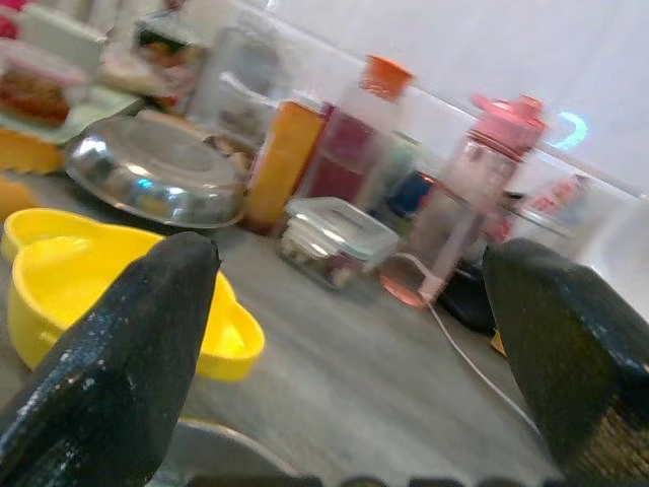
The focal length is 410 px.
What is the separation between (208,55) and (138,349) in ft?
2.576

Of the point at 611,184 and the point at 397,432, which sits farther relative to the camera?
the point at 611,184

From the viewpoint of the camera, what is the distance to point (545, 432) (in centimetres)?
7.7

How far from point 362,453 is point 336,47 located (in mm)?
675

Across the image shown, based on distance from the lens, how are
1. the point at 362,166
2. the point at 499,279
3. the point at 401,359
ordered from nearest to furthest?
the point at 499,279, the point at 401,359, the point at 362,166

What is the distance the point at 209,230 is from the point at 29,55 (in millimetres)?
235

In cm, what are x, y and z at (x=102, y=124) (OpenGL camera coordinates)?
(-21.2, 11.0, -39.2)

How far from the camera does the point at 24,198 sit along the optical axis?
272mm

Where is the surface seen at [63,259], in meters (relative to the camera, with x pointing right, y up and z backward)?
(-0.142, -0.011, -0.223)

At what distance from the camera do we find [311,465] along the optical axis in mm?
227

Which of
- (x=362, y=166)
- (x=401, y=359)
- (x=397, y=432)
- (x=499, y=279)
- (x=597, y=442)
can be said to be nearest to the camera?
(x=597, y=442)

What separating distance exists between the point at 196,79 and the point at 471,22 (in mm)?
479

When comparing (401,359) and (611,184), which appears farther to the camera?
(611,184)

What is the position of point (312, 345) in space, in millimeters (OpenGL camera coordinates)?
(-9, -86, -331)

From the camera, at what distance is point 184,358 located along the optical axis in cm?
7.7

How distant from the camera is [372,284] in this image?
499 millimetres

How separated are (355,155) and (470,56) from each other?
29.1 centimetres

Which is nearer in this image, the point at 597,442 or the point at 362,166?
the point at 597,442

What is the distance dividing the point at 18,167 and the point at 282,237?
244 mm

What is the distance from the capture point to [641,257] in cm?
39.0

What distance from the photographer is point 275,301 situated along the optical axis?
1.197ft

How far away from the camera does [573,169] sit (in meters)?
0.628

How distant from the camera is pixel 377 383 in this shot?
1.066ft
